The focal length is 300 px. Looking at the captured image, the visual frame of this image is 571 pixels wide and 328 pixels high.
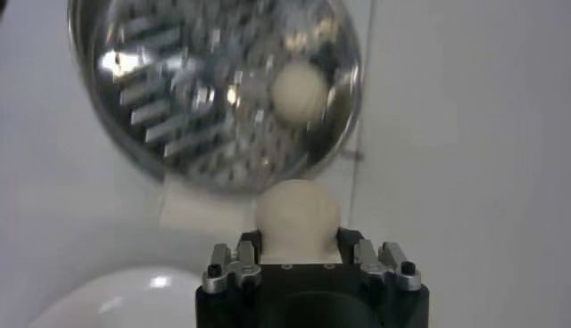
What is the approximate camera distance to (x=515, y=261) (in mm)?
756

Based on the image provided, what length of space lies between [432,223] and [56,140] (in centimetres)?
71.8

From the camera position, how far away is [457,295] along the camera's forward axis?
670 mm

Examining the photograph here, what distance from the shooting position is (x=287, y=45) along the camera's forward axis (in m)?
0.395

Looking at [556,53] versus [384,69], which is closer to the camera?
[384,69]

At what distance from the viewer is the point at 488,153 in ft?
2.498

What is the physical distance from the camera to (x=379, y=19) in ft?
2.179

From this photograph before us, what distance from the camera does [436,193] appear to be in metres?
0.680

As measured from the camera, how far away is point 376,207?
60.6 centimetres

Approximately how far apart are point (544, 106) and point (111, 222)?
1.161 m

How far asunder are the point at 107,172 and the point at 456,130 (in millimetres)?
749

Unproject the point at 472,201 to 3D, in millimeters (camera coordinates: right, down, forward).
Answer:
(453, 79, 715)

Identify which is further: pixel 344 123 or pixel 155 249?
pixel 155 249

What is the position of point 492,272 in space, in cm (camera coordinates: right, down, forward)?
(50.9, 25.5, 72.1)

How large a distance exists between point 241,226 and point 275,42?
0.805ft

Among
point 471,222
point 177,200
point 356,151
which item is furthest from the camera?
point 471,222

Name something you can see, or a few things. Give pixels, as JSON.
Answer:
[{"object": "bun", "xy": [297, 213]}]

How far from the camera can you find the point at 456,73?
0.747m
